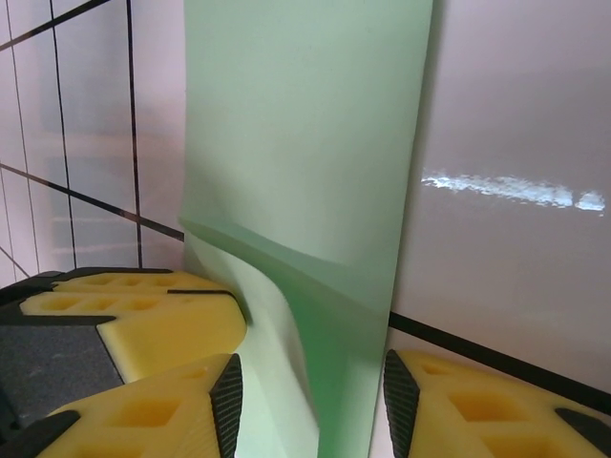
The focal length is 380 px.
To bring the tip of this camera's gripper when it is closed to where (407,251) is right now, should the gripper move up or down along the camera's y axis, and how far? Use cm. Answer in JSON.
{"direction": "up", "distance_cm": 3.0}

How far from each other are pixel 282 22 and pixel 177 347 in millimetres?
96

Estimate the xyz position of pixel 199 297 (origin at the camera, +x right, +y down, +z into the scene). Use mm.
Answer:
(-34, 20, 120)

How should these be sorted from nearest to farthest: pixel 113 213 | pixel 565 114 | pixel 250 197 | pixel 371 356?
pixel 565 114 → pixel 371 356 → pixel 250 197 → pixel 113 213

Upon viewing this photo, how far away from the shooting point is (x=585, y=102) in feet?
0.203

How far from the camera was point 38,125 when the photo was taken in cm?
27.0

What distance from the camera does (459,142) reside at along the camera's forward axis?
0.077 metres

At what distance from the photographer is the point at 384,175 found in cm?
8.9

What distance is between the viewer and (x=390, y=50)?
0.274ft

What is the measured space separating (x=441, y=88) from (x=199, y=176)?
94 millimetres

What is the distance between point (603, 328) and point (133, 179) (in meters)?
0.181

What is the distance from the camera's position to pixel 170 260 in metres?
0.165

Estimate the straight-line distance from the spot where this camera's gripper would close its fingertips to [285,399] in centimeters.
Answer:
4.0

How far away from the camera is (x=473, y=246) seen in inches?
3.06

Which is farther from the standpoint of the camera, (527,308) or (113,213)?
(113,213)

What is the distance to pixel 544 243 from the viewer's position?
2.71 inches

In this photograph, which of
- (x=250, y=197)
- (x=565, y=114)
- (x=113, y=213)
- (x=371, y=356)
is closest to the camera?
(x=565, y=114)

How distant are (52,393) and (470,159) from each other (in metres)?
0.118

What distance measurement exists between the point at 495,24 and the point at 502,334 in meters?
0.060

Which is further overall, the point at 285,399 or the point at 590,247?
the point at 285,399

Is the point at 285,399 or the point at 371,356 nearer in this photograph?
the point at 371,356

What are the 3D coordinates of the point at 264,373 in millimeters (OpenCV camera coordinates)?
(-14, 49, 131)

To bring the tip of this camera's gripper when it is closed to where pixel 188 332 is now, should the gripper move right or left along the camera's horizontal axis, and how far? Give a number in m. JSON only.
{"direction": "left", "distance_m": 0.036}

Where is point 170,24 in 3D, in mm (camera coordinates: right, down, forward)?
(-50, -78, 140)

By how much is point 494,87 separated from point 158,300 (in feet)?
0.345

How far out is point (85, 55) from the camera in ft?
0.644

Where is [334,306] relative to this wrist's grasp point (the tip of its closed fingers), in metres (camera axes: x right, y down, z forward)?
(0.006, -0.014, 0.012)
